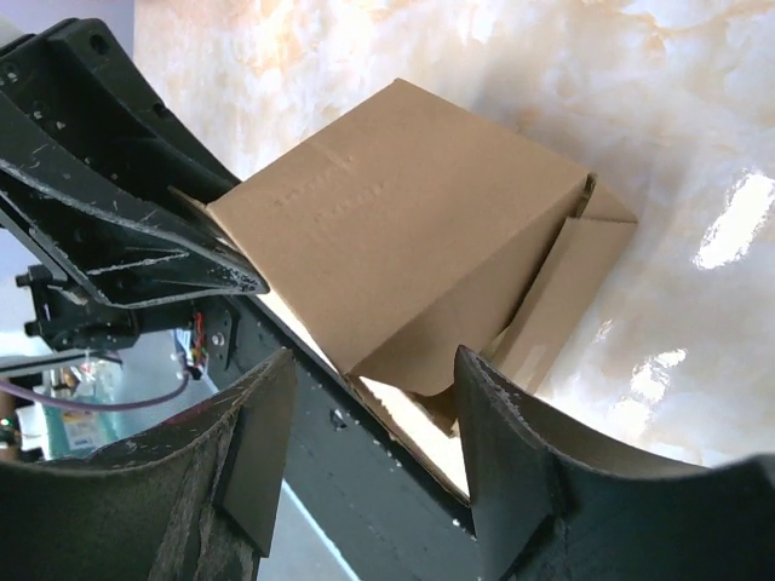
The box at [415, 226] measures 0.145 m across.
